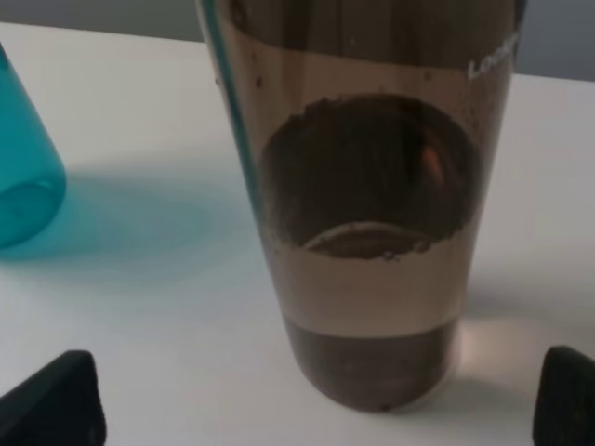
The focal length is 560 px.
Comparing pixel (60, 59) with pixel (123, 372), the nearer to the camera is pixel (123, 372).
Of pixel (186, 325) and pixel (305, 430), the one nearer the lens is pixel (305, 430).
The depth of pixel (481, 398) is 21.4 centimeters.
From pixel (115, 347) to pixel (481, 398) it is 15.0 centimeters.
